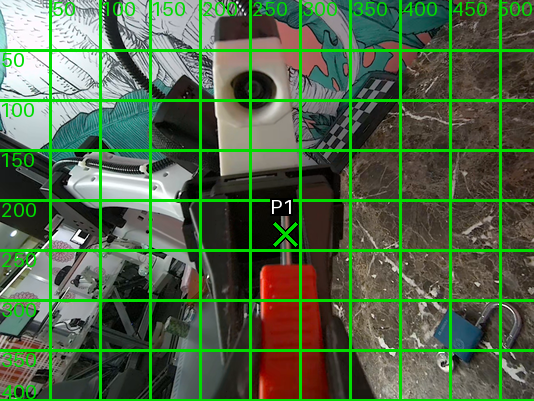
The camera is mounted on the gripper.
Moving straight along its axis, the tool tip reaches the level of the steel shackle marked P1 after five centimetres.
